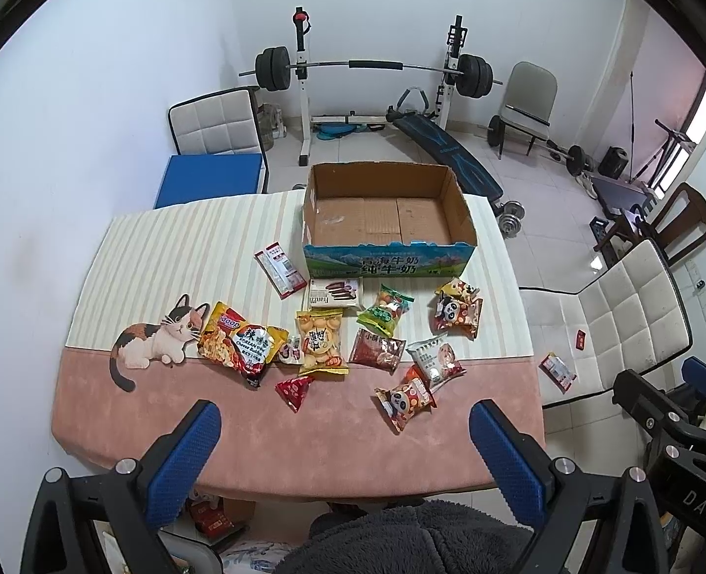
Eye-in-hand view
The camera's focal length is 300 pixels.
Question: From where this photo was taken, how far away is the spot at pixel 483,333? Give it in inches. Use a full sentence.
Answer: The spot at pixel 483,333 lies at roughly 20.0 inches from the camera.

Question: From where the camera stands, is the spot at pixel 583,220 or the spot at pixel 243,205 closer? Use a full sentence.
Answer: Between the spot at pixel 583,220 and the spot at pixel 243,205, the one that comes first in depth is the spot at pixel 243,205.

Question: For this image, determine the depth of the spot at pixel 105,367. Give it in inches. Use a full sentence.
Answer: From where the picture was taken, the spot at pixel 105,367 is about 18.7 inches away.

